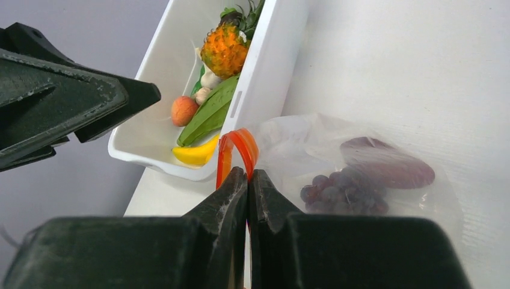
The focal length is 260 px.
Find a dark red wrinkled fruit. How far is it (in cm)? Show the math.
Pixel: (394, 168)
Edges: (377, 182), (394, 147)
Apparent size = sqrt((394 - 377)^2 + (182 - 147)^2) = 39 px
Physical size ≈ 5.4 cm
Distance = focal length * physical size / apparent size = 260 * 5.4 / 39 = 36.0 cm
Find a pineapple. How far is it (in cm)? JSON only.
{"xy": [224, 52], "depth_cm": 50.4}
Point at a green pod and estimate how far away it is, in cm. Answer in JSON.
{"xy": [207, 120], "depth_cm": 52.0}
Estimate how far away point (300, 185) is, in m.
0.359
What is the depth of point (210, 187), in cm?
51.3
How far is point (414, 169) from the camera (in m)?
0.322
